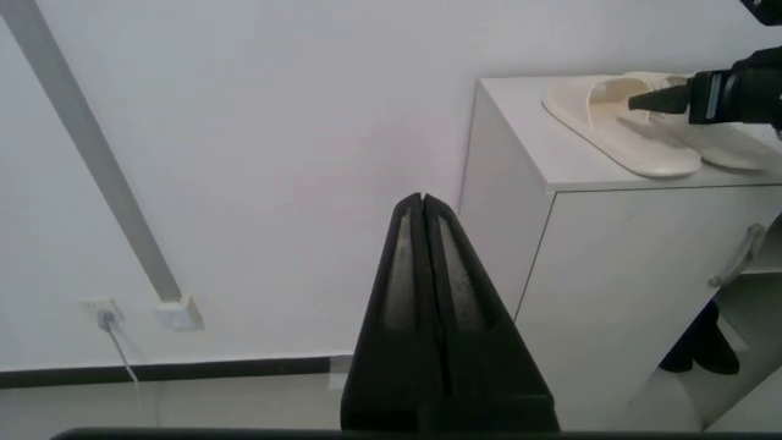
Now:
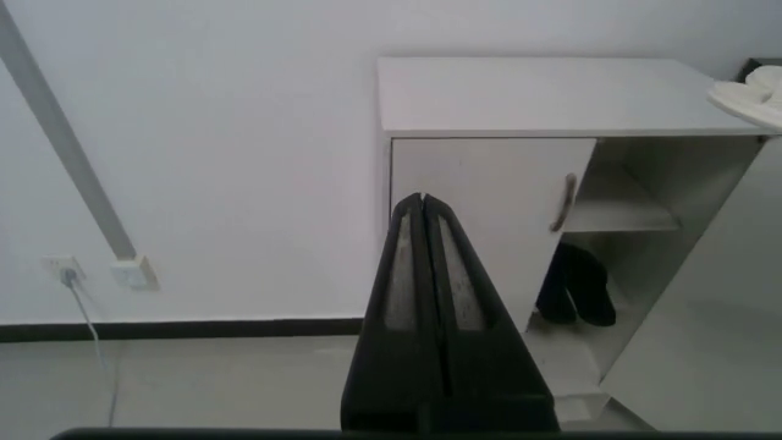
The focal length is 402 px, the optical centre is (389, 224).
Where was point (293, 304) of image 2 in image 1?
[349, 340]
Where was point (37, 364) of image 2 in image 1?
[72, 411]
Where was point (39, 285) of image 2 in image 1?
[75, 328]
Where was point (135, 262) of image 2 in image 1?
[180, 304]
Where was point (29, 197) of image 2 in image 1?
[67, 239]
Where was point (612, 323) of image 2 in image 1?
[736, 371]
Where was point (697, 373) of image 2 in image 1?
out of view
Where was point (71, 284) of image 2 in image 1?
[109, 326]
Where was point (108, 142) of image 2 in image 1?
[157, 178]
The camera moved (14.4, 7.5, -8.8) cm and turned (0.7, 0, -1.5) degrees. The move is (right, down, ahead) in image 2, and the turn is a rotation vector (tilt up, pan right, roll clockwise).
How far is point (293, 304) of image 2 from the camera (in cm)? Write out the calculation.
In image 1: (349, 340)
Lens distortion: small
With the camera's turn undone = (349, 340) rotated by (-0.7, 0, 1.5) degrees = (346, 344)
Disparity in x = 346 − 293 = 53 px
Pixels from centre = 346 − 389 = -43 px
Depth = (focal length × move right − pixels from centre × move ahead) ÷ disparity = (402 × 14.4 − (-43) × (-8.8)) ÷ 53 = (5788.8 − 378.4) ÷ 53 = 5410.4 ÷ 53 = 102.1 cm
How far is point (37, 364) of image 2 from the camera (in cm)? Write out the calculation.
In image 1: (72, 411)
Lens distortion: small
With the camera's turn undone = (72, 411) rotated by (-0.7, 0, 1.5) degrees = (65, 409)
Disparity in y = 409 − 364 = 45 px
Pixels from centre = 409 − 224 = 185 px
Depth = (focal length × move down − pixels from centre × move ahead) ÷ disparity = (402 × 7.5 − 185 × (-8.8)) ÷ 45 = (3015 − (-1628)) ÷ 45 = 4643 ÷ 45 = 103.2 cm
